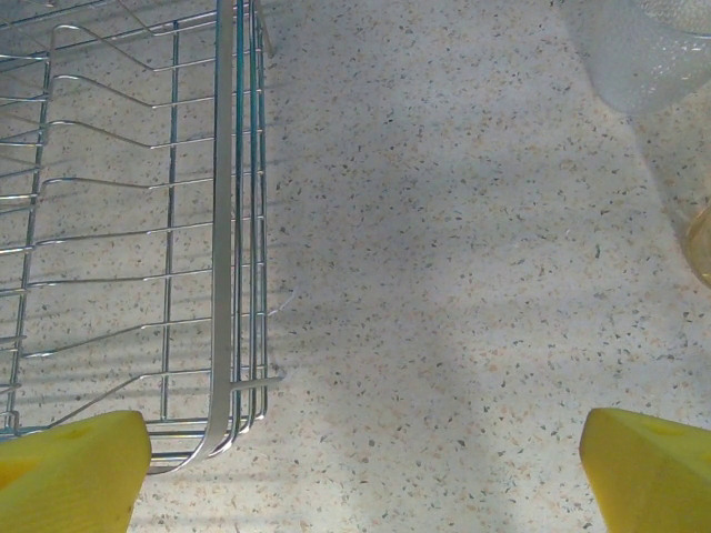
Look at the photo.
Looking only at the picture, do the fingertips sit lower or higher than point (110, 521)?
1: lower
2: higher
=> 2: higher
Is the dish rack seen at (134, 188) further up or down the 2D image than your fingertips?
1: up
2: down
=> 1: up
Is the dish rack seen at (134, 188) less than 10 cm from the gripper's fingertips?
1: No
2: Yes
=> 1: No
